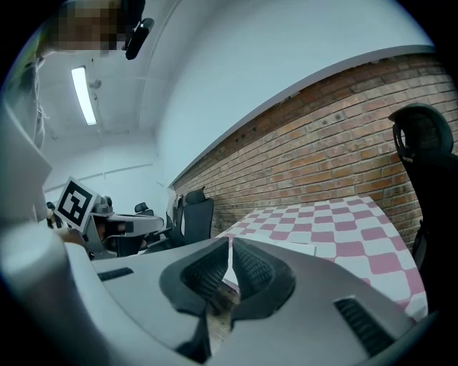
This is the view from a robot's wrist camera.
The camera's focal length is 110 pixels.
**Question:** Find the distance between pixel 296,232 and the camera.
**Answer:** Roughly 39 centimeters from the viewpoint.

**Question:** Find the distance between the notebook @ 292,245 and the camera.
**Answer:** Roughly 32 centimeters from the viewpoint.

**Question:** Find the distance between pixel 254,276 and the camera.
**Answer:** Roughly 7 centimeters from the viewpoint.

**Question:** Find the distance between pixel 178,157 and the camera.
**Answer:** Roughly 156 centimeters from the viewpoint.

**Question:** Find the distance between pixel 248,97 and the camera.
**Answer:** Roughly 60 centimeters from the viewpoint.

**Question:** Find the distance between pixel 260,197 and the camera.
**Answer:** Roughly 86 centimeters from the viewpoint.

